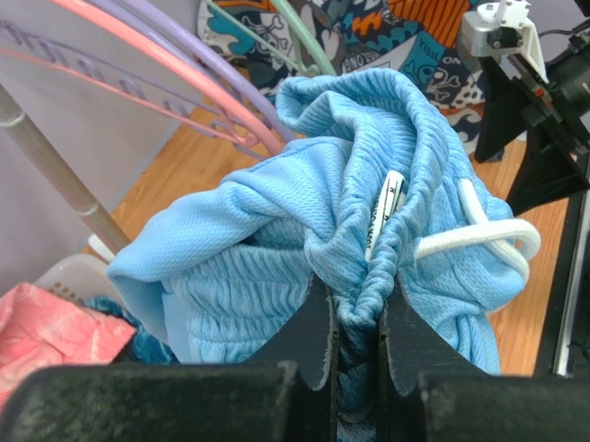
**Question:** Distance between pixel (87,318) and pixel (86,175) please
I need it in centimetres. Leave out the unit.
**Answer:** 24.6

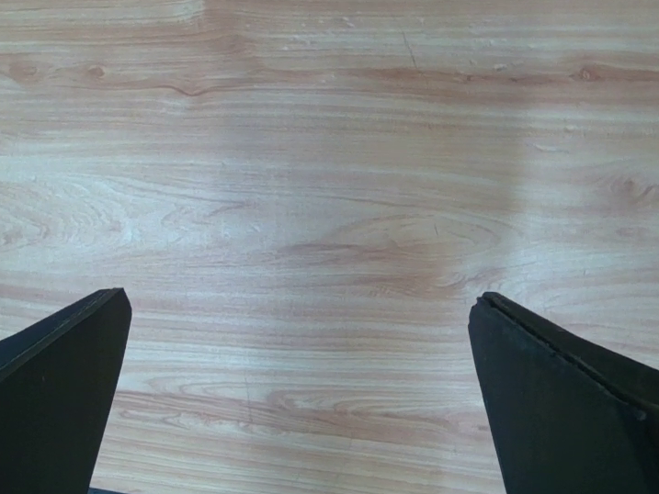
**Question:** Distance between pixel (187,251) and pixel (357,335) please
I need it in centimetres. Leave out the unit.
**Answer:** 10.8

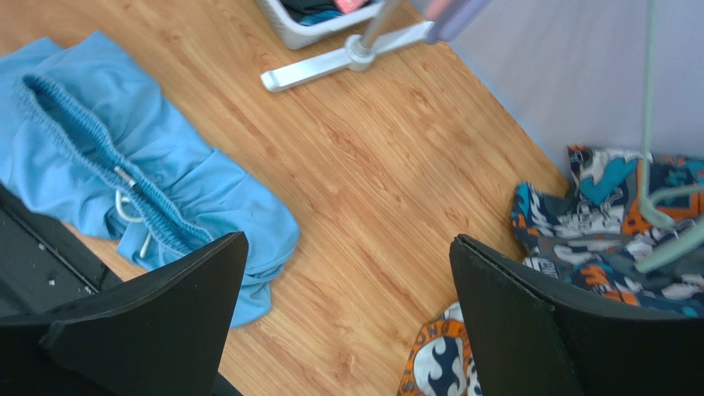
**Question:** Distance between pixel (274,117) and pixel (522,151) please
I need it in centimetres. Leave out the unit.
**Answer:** 50.9

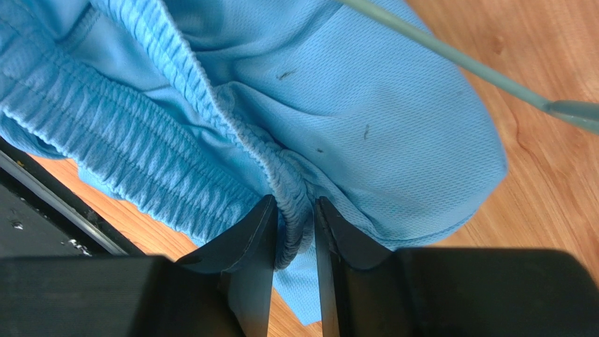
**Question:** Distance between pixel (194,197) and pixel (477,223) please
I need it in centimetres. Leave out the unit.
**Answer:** 18.3

